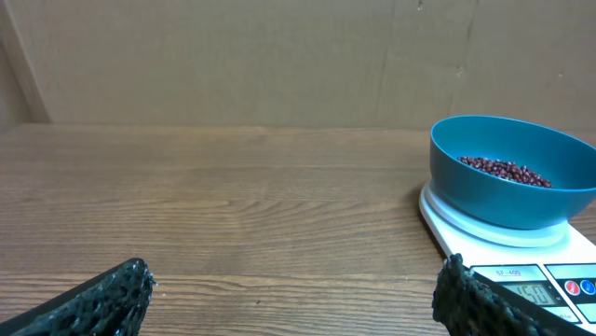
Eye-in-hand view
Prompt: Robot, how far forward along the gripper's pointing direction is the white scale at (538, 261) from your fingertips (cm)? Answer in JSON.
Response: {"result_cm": 14.8}

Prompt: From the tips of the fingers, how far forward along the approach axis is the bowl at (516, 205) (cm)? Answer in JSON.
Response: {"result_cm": 15.6}

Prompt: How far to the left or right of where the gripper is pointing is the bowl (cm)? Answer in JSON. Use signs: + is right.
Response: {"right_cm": 19.5}

